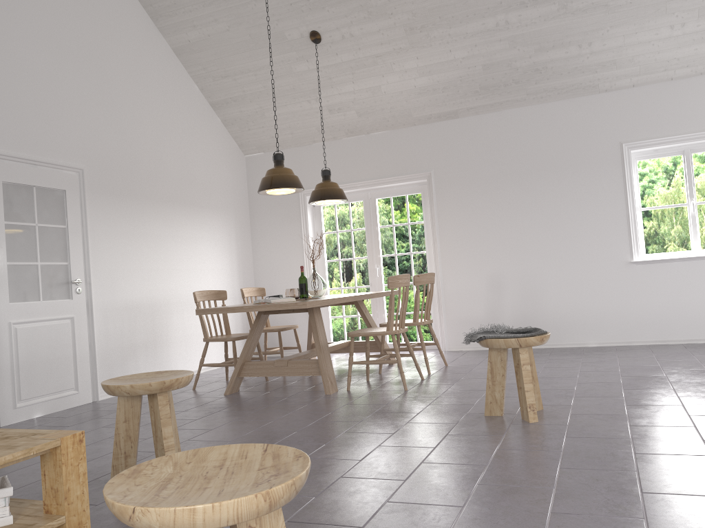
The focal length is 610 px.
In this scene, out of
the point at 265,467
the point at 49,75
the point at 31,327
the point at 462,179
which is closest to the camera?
the point at 265,467

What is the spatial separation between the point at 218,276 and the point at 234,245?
54 centimetres

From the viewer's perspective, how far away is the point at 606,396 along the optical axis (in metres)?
3.95

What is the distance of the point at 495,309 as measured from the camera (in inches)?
267

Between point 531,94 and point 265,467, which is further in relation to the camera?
point 531,94

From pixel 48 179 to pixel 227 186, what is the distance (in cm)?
267

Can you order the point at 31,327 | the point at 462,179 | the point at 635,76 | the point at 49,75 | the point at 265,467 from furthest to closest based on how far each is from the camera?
the point at 462,179, the point at 635,76, the point at 49,75, the point at 31,327, the point at 265,467

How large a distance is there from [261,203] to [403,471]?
5644 mm

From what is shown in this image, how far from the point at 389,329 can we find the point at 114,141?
323cm

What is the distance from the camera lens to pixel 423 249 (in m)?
7.32

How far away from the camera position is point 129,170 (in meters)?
5.98

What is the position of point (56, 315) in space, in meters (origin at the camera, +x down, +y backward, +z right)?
(0.42, -5.05, -2.45)

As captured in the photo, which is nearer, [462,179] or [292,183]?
[292,183]

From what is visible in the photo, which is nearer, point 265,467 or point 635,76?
point 265,467

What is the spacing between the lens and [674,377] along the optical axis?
4.41 m

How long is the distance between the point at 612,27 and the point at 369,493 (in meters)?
5.15

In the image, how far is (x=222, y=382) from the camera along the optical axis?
19.4 ft

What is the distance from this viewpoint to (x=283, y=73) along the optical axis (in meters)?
6.81

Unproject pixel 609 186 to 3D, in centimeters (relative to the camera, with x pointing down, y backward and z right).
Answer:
(-81, -635, 267)

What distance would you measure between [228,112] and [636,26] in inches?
178

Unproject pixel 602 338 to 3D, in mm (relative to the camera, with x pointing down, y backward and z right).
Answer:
(780, -6374, 2605)

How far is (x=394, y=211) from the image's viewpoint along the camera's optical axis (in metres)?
7.46

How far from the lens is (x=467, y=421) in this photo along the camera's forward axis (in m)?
3.57
